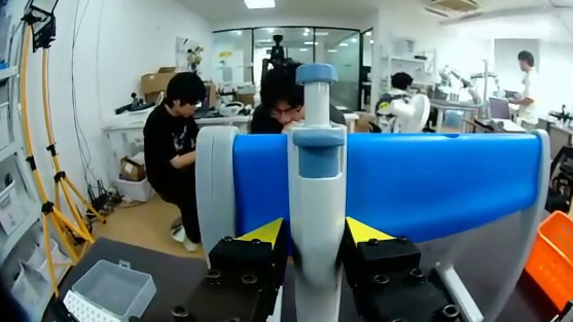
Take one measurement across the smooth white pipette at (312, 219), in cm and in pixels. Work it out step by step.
Physical size ≈ 2.3 cm
Endpoints: (290, 219), (345, 219)
Apparent size = 345 − 290 = 55 px
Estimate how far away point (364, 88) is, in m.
5.64
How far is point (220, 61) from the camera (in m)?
5.14
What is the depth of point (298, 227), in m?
0.09
